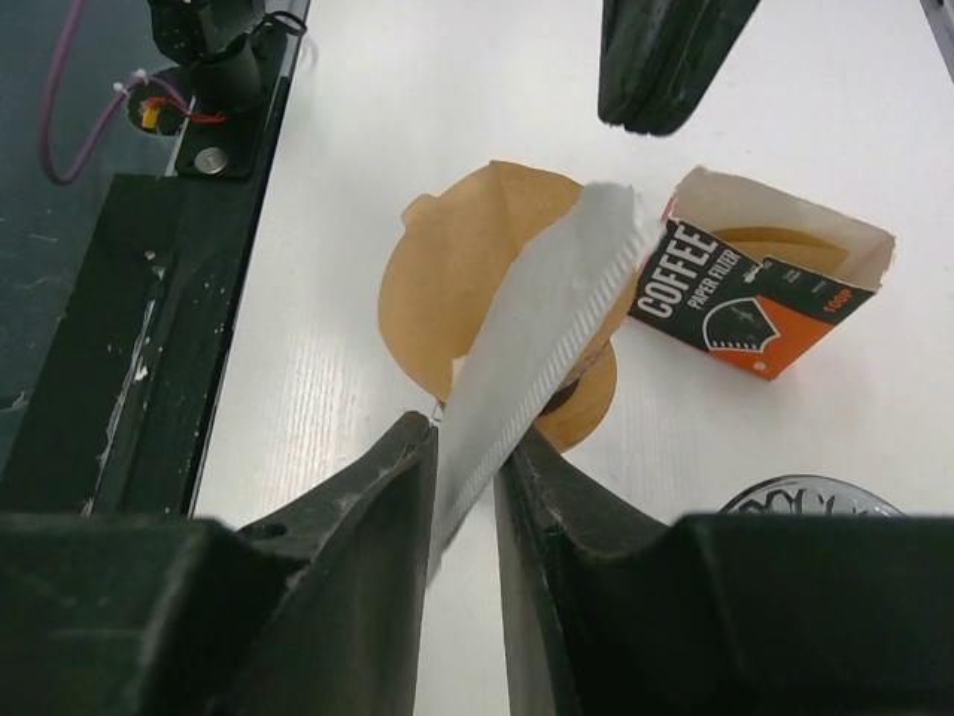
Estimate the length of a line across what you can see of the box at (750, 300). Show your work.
Real size ≈ 13.5 cm
Endpoints: (726, 362), (793, 197)
Apparent size = √((793 - 726)² + (362 - 197)²) = 178 px
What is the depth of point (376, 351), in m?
0.470
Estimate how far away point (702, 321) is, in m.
0.448
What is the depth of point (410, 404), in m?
0.453
